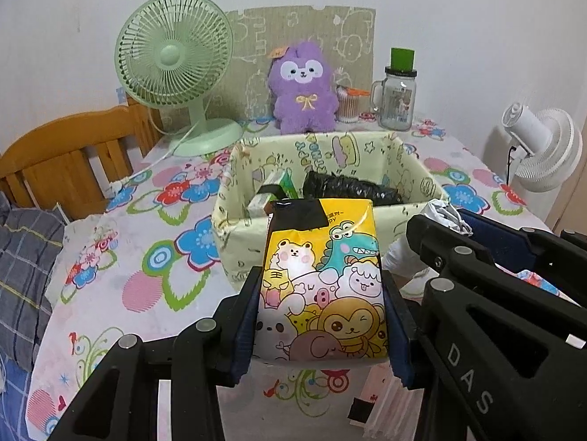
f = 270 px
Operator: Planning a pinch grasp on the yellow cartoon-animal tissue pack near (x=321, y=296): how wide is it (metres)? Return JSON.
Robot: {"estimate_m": 0.045}
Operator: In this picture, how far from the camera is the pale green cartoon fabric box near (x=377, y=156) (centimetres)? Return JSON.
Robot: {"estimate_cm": 33.4}
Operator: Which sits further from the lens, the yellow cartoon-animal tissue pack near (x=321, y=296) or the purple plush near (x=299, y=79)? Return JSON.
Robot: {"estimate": "purple plush"}
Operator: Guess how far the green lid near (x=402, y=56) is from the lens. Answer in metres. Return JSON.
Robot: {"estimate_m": 0.492}
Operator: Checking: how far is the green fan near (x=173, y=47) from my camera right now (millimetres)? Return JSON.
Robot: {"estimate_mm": 335}
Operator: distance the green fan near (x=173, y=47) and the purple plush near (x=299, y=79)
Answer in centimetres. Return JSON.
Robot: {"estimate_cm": 26.5}
